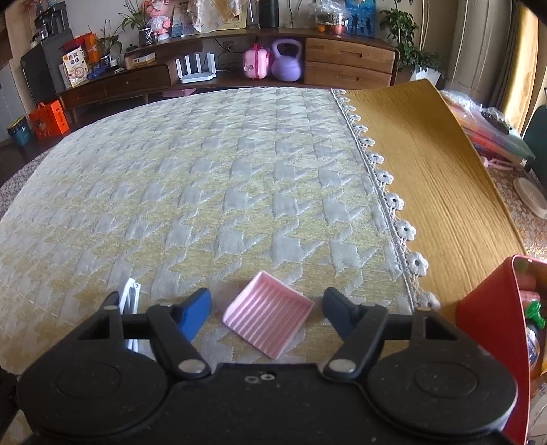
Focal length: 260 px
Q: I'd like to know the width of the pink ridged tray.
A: 1.7 in
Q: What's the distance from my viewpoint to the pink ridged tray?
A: 6.0 in
